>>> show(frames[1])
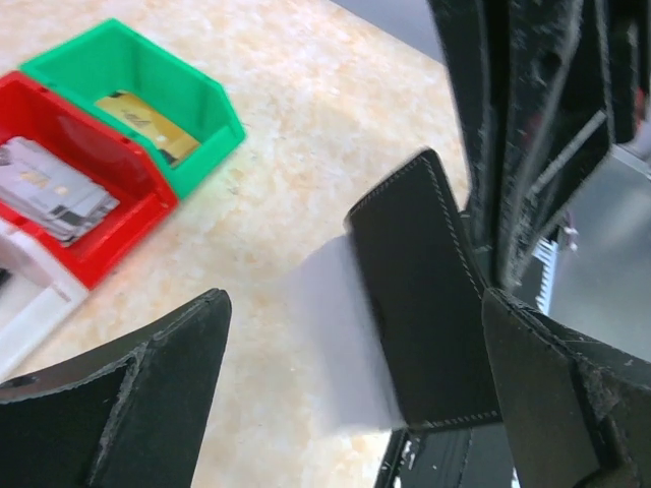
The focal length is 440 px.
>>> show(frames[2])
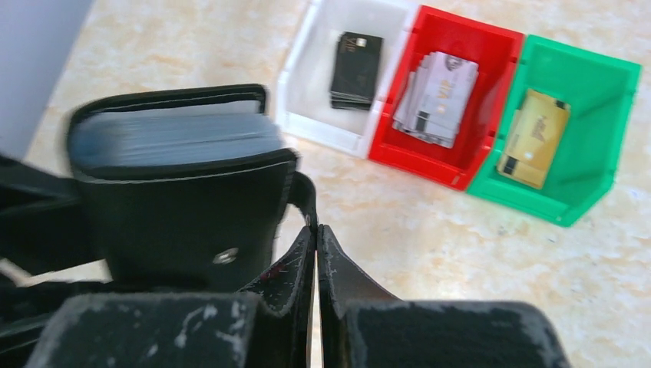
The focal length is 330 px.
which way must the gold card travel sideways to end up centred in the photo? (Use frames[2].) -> left
